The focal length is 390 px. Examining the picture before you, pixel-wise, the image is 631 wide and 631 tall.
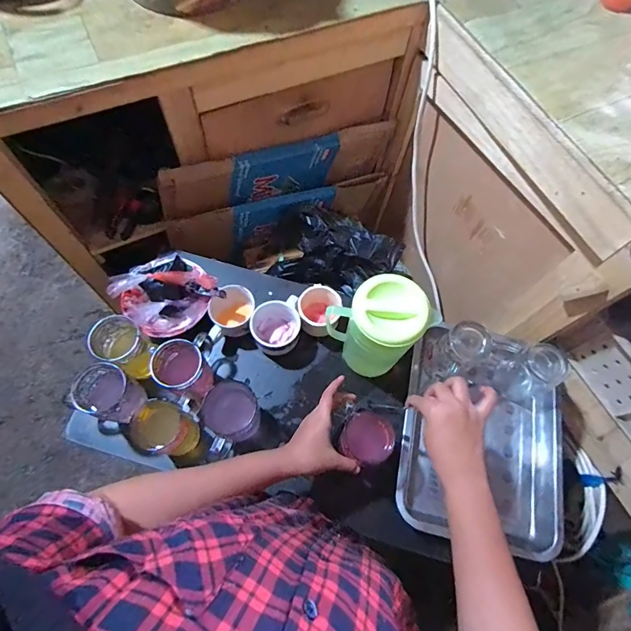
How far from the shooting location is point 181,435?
22.56 inches

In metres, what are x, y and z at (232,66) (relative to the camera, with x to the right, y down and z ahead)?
(-0.135, -0.405, 0.643)

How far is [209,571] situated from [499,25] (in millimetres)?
871

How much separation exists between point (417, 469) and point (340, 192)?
63.6 cm

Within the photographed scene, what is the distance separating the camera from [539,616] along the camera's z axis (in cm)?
109.0

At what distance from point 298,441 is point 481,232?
1.950ft

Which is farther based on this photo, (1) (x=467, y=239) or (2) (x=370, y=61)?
(1) (x=467, y=239)

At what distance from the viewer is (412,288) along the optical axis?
55.5 cm

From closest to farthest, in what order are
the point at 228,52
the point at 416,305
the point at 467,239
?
the point at 416,305 < the point at 228,52 < the point at 467,239

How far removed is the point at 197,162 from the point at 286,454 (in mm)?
549

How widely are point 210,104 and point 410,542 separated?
0.776 meters

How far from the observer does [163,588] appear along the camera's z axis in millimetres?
225

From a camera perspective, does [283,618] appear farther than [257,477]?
No

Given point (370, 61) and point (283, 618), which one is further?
point (370, 61)

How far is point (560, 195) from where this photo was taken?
0.607 metres

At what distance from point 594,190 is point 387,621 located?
59.4cm

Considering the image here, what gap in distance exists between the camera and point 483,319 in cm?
89.8

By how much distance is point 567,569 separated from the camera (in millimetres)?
1086

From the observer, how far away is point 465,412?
1.585 feet

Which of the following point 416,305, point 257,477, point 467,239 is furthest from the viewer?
point 467,239

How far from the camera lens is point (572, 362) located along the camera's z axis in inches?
30.90

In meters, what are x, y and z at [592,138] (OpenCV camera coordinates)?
(0.401, -0.256, 0.571)

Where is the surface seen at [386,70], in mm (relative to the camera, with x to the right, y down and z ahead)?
(142, -493, 795)
